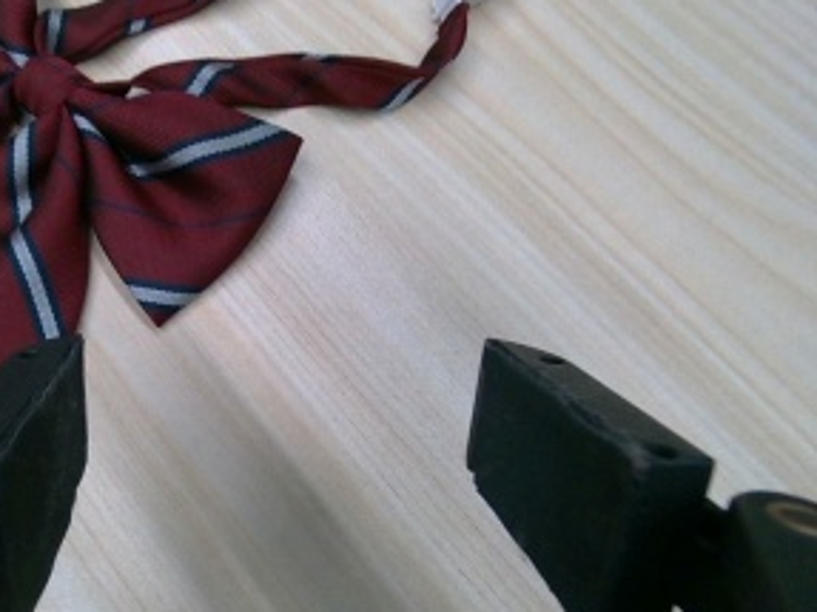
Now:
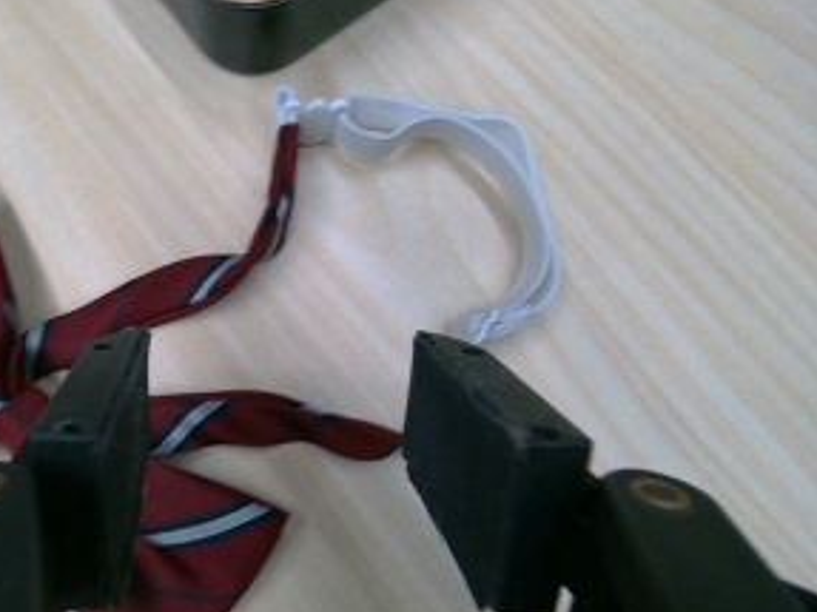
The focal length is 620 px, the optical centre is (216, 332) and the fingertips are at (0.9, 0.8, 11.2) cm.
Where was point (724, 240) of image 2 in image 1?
out of view
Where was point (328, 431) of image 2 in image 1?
[331, 75]
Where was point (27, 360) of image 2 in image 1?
[50, 34]
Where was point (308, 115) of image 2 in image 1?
out of view
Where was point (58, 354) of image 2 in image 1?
[75, 38]
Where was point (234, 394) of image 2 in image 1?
[241, 62]
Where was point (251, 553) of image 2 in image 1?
[272, 168]
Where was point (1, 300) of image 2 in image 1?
out of view
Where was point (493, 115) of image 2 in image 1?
out of view
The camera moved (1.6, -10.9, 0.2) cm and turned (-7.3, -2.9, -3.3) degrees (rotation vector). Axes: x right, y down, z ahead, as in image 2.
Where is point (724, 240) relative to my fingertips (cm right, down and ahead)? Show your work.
Match in image 1: out of view, so can't triangulate
Estimated depth: about 16.0 cm
Right of the camera: about 13.3 cm
Down from the camera: about -2.4 cm
From the fingertips = (right, down, depth) - fingertips = (13.3, -2.4, 16.0) - (0.9, 0.8, 11.2) = (12.4, -3.2, 4.8) cm
Between the fingers? no
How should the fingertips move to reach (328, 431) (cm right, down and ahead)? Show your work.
Match in image 1: (331, 75)
Lens distortion: small
Corrected for the turn = (331, 75) rotated by (7.3, 2.9, 3.3) degrees = (391, -18)
Disparity in y = -18 - 431 = -449 px
Pixels from centre = -18 - 332 = -350 px
Depth = (focal length * move down - pixels from centre * move ahead) / disparity = (620 * (-10.9) - (-350) * 0.2) / (-449) = (-6758 - (-70)) / (-449) = -6688 / (-449) = 14.9 cm
Right of the camera = (x - centre x) * depth / focal length = (328 - 216) * 14.9 / 620 = 2.7 cm
Down from the camera = (y - centre y) * depth / focal length = (431 - 332) * 14.9 / 620 = 2.4 cm
From the fingertips = (right, down, depth) - fingertips = (2.7, 2.4, 14.9) - (0.9, 0.8, 11.2) = (1.8, 1.6, 3.7) cm
Between the fingers? no
